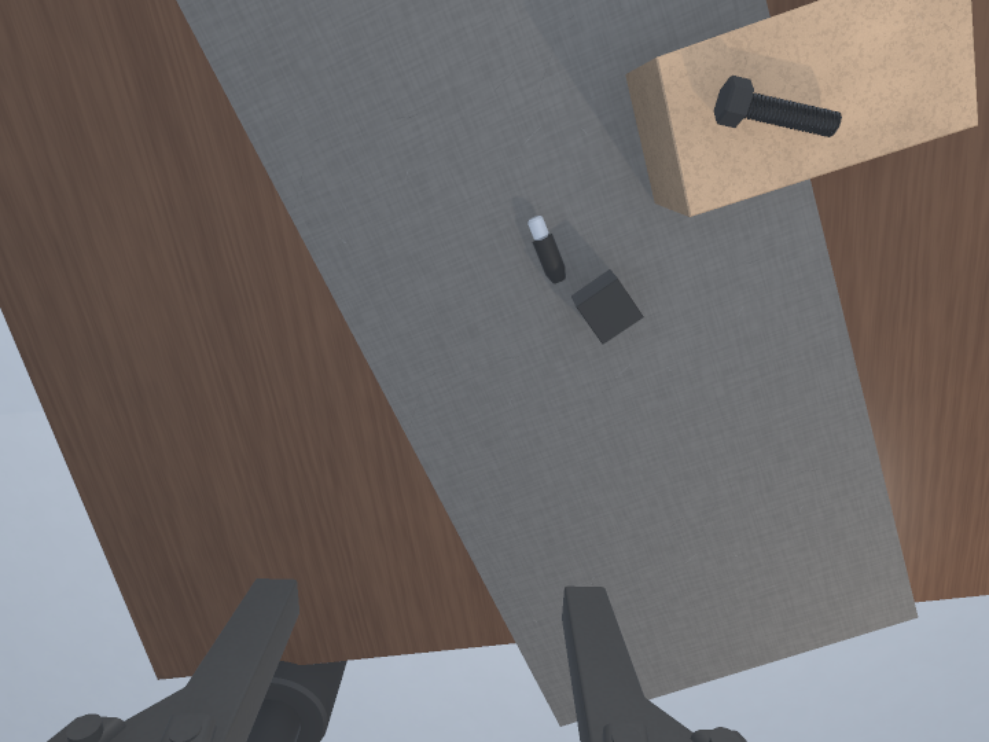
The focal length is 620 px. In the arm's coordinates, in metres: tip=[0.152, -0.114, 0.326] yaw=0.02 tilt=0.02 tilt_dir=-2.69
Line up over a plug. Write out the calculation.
Plug: at (547, 250)
Going straight down, the gripper lands at: (478, 290)
Offset right in the picture ≈ 0.043 m
Offset up in the picture ≈ 0.029 m
Picture right, in the arm's axes = (cos(yaw), sin(yaw)) = (cos(0.02), sin(0.02)) = (1.000, 0.020)
Picture up, in the arm's axes = (-sin(yaw), cos(yaw)) = (-0.020, 1.000)
Move = offset right × picture right + offset up × picture up = 0.043 × (1.000, 0.020) + 0.029 × (-0.020, 1.000) = (0.042, 0.030) m
Goal = tip + move = (0.152, -0.114) + (0.042, 0.030) = (0.194, -0.084) m
Distance to move = √(0.042² + 0.030²) = 0.052 m
Already lined up (within 0.02 m)? 0.052 ≥ 0.02, so no
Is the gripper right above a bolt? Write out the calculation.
Bolt: at (771, 110)
Going straight down, the gripper lands at: (478, 290)
Offset right in the picture ≈ 0.135 m
Offset up in the picture ≈ 0.110 m
Picture right, in the arm's axes = (cos(yaw), sin(yaw)) = (cos(0.02), sin(0.02)) = (1.000, 0.020)
Picture up, in the arm's axes = (-sin(yaw), cos(yaw)) = (-0.020, 1.000)
Move = offset right × picture right + offset up × picture up = 0.135 × (1.000, 0.020) + 0.110 × (-0.020, 1.000) = (0.133, 0.113) m
Goal = tip + move = (0.152, -0.114) + (0.133, 0.113) = (0.285, -0.001) m
Distance to move = √(0.133² + 0.113²) = 0.175 m
Lined up (within 0.02 m)? 0.175 ≥ 0.02, so no
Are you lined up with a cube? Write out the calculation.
Cube: at (606, 307)
Going straight down, the gripper lands at: (478, 290)
Offset right in the picture ≈ 0.080 m
Offset up in the picture ≈ -0.002 m
Picture right, in the arm's axes = (cos(yaw), sin(yaw)) = (cos(0.02), sin(0.02)) = (1.000, 0.020)
Picture up, in the arm's axes = (-sin(yaw), cos(yaw)) = (-0.020, 1.000)
Move = offset right × picture right + offset up × picture up = 0.080 × (1.000, 0.020) + (-0.002) × (-0.020, 1.000) = (0.080, 0.000) m
Goal = tip + move = (0.152, -0.114) + (0.080, 0.000) = (0.232, -0.114) m
Distance to move = √(0.080² + 0.000²) = 0.080 m
Lined up (within 0.02 m)? 0.080 ≥ 0.02, so no
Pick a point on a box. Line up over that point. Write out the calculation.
Box: at (808, 61)
Going straight down, the gripper lands at: (478, 290)
Offset right in the picture ≈ 0.155 m
Offset up in the picture ≈ 0.133 m
Picture right, in the arm's axes = (cos(yaw), sin(yaw)) = (cos(0.02), sin(0.02)) = (1.000, 0.020)
Picture up, in the arm's axes = (-sin(yaw), cos(yaw)) = (-0.020, 1.000)
Move = offset right × picture right + offset up × picture up = 0.155 × (1.000, 0.020) + 0.133 × (-0.020, 1.000) = (0.152, 0.136) m
Goal = tip + move = (0.152, -0.114) + (0.152, 0.136) = (0.304, 0.022) m
Distance to move = √(0.152² + 0.136²) = 0.204 m
Already lined up (within 0.02 m)? 0.204 ≥ 0.02, so no
